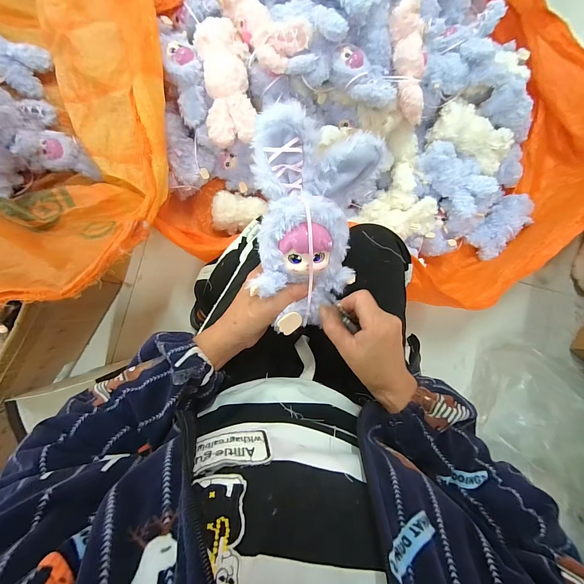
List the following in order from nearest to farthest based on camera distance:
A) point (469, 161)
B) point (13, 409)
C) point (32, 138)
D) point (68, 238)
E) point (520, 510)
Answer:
point (520, 510) → point (13, 409) → point (68, 238) → point (32, 138) → point (469, 161)

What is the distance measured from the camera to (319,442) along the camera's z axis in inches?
10.13

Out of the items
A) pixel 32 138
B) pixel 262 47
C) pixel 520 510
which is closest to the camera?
pixel 520 510

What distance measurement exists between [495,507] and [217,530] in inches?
10.66

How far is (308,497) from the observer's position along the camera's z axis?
7.80 inches

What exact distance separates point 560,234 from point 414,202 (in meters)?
0.350

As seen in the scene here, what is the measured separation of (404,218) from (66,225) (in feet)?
2.389

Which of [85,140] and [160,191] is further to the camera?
[85,140]

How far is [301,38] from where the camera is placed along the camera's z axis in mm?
589

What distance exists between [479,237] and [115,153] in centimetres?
94.5

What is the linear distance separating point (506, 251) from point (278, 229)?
0.797m

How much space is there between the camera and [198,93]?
643mm

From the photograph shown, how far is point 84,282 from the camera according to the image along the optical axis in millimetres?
465

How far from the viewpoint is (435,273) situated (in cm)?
86.4

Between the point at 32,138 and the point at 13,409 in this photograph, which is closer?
the point at 13,409

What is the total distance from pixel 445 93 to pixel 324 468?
856 mm

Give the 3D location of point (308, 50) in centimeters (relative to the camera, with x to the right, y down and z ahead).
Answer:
(3.4, -49.0, 60.4)

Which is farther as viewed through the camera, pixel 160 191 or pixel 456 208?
pixel 456 208

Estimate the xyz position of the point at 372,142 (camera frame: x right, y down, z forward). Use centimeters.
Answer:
(8.1, -14.9, 29.7)

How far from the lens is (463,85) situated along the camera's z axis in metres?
0.707

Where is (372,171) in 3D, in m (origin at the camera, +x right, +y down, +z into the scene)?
(0.083, -0.125, 0.309)

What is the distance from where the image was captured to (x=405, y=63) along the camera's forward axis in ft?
2.111

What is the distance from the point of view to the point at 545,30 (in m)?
0.803
